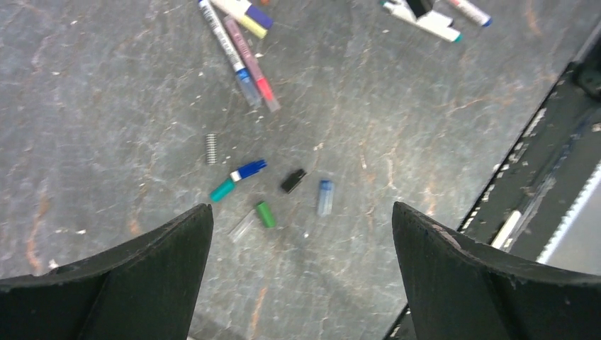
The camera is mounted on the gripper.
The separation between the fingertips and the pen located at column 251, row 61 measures 25.1 cm.
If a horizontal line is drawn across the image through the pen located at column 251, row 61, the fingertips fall below it.
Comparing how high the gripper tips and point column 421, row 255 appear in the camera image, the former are higher.
